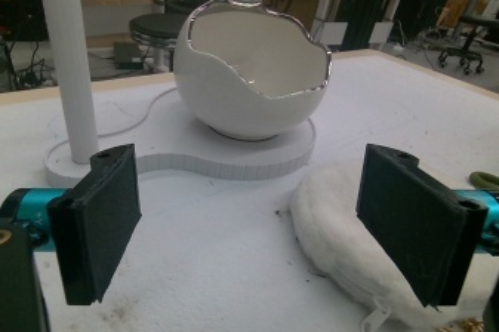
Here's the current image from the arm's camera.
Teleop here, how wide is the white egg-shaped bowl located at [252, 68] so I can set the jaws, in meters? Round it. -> I'd estimate 0.12 m.
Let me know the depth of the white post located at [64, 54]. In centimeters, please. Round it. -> About 19 cm.
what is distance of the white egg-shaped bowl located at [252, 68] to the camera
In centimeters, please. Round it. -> The white egg-shaped bowl located at [252, 68] sits about 33 cm away.
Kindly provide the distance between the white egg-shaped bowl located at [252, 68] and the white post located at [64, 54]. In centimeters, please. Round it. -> Just about 19 cm.
